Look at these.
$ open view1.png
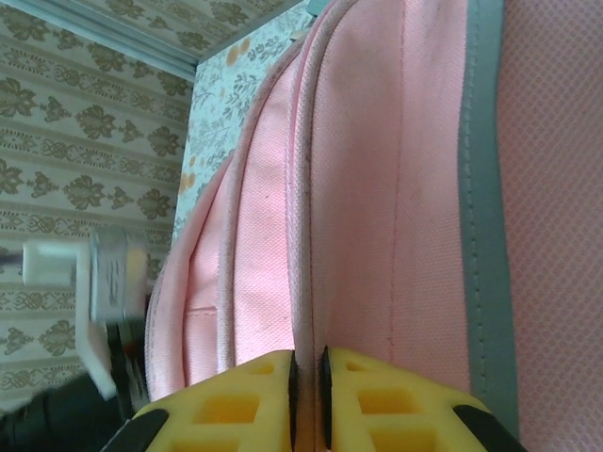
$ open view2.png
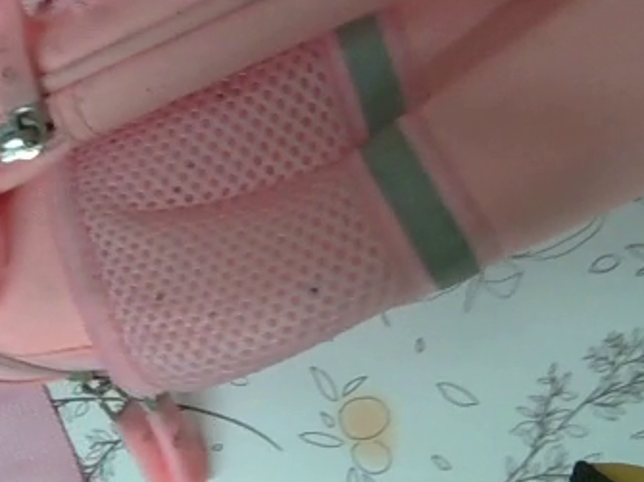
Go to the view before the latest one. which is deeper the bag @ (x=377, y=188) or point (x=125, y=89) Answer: point (x=125, y=89)
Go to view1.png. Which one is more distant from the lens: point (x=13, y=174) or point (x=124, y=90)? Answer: point (x=124, y=90)
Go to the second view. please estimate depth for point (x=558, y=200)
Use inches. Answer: 5.7in
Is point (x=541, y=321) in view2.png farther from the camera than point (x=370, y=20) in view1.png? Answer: yep
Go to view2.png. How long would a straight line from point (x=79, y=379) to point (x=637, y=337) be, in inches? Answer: 5.8in
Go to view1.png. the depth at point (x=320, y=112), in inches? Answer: 3.8in
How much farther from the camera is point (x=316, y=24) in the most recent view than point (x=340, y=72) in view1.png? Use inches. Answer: 2.1in
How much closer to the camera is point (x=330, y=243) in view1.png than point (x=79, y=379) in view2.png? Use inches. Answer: 4.5in
